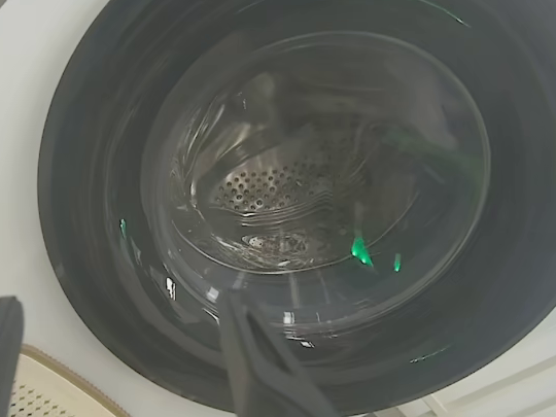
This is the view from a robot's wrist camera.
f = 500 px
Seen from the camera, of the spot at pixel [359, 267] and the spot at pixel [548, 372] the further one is the spot at pixel [548, 372].
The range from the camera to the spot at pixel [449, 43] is 17 inches.
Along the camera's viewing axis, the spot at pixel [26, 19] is 15 inches out.
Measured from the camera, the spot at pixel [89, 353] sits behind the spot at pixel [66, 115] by 6 inches.
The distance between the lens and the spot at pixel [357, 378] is 22 inches.
